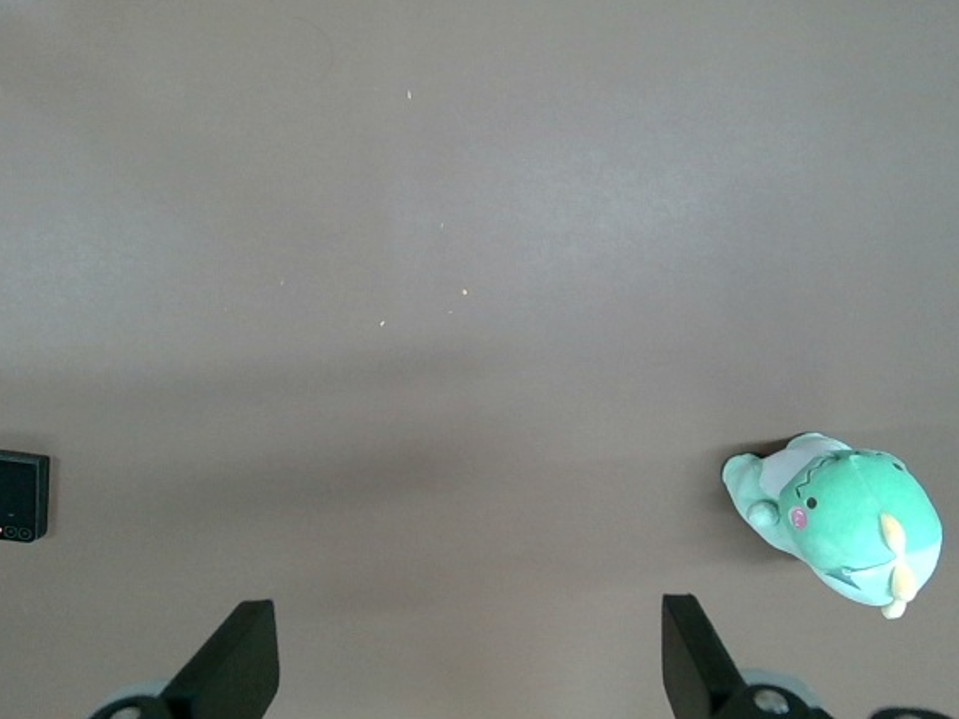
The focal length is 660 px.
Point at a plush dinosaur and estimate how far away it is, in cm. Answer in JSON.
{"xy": [844, 508], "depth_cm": 44.9}
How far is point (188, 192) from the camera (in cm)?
57.9
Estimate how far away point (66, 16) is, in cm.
55.6
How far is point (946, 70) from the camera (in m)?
0.564
